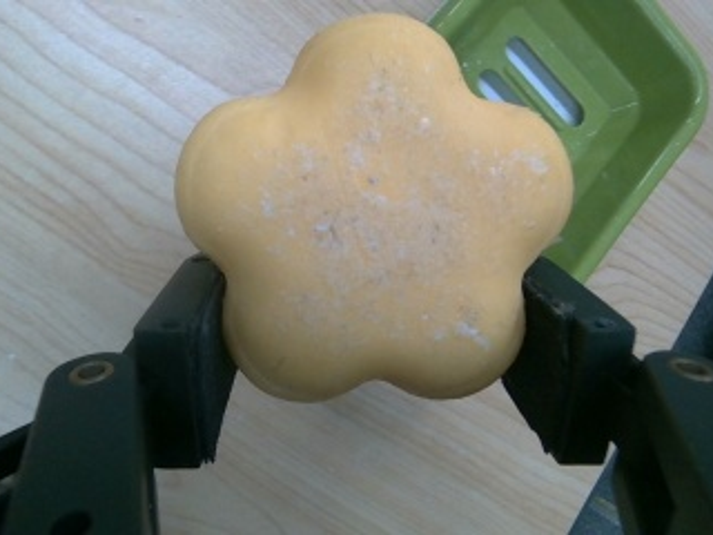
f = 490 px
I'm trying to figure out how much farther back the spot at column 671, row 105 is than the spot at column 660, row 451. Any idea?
Around 11.5 centimetres deeper.

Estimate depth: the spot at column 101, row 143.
Depth: 15.4 centimetres.

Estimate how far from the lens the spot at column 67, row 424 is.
It's about 5.8 centimetres away.

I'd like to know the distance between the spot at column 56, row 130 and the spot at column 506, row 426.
Straight line: 19.6 centimetres.

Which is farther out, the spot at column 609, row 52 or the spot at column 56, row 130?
Looks like the spot at column 609, row 52.

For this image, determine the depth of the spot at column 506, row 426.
Close to 19.7 centimetres.

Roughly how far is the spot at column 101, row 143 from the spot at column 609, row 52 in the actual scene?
That's roughly 18.7 centimetres.

